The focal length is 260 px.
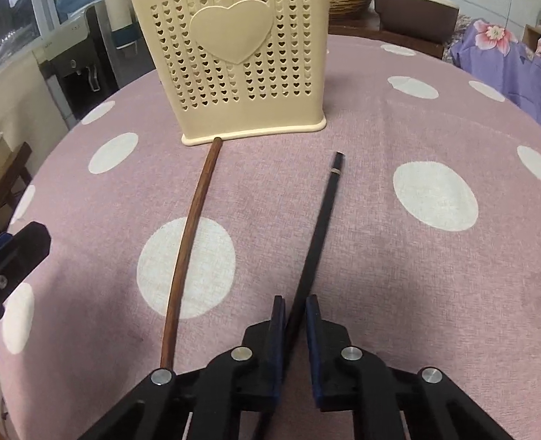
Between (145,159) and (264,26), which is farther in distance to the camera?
(145,159)

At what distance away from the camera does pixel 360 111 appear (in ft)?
0.76

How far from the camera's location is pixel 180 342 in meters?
0.12

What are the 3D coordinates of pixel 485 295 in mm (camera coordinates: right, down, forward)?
(126, 43, 110)

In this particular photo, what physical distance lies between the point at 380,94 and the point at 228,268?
0.25 m

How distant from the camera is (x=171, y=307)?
131 millimetres

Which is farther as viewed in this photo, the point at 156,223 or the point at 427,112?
the point at 427,112

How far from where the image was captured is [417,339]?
0.10m

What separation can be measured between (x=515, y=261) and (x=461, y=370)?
0.298ft

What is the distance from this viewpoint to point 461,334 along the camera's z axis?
101mm

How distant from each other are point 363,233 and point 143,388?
0.14m

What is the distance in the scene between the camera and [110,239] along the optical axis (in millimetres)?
171

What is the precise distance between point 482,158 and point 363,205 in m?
0.15

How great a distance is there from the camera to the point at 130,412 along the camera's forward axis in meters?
0.05

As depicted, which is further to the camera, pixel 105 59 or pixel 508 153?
pixel 105 59

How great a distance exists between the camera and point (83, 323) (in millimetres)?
132

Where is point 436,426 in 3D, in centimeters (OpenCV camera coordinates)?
(4.0, 5.2, 4.0)

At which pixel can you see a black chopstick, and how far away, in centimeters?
(319, 218), 15.6 centimeters

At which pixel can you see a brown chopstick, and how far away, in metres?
[188,244], 0.155 metres
